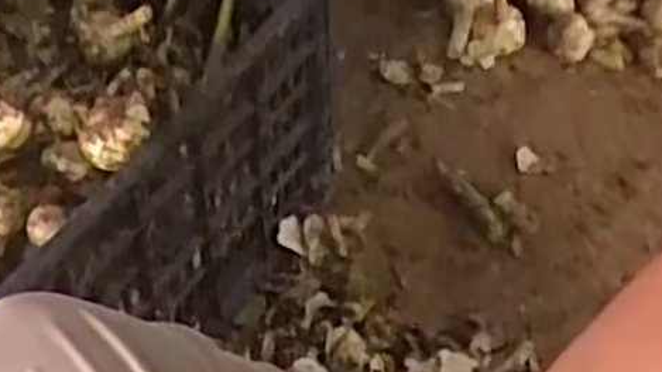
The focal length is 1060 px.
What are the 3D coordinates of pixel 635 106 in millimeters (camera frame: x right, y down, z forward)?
(306, -80, 1117)

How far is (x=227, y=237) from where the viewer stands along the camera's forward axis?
84.8cm

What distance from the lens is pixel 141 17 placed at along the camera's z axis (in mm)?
742

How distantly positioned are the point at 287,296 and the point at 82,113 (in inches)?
10.67

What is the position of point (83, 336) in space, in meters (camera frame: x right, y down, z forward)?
(-0.112, 0.068, 0.470)

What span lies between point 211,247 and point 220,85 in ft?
0.491

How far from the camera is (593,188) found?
1.015 m

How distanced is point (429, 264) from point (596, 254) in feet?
0.455

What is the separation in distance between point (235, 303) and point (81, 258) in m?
0.235

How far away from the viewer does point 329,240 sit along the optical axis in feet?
2.983

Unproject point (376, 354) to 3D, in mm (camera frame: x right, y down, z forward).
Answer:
(33, 128, 803)

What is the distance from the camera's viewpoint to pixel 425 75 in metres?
1.107

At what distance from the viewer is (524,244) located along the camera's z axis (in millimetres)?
963

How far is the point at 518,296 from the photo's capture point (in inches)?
37.59

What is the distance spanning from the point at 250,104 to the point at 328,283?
17.3 centimetres

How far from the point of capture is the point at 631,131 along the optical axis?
3.594ft

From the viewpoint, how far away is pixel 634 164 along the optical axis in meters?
1.047

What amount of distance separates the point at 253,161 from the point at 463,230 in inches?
8.87
